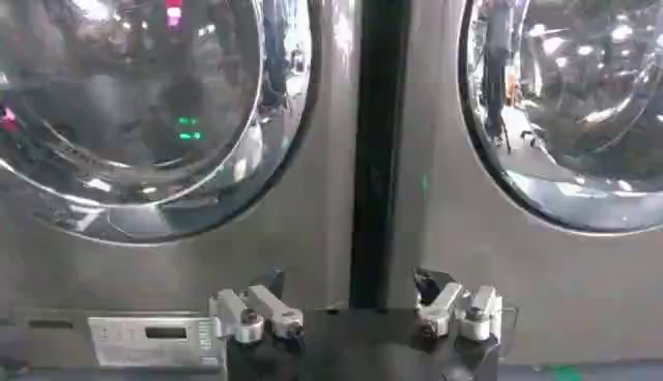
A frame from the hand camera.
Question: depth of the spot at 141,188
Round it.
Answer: It's 0.78 meters away.

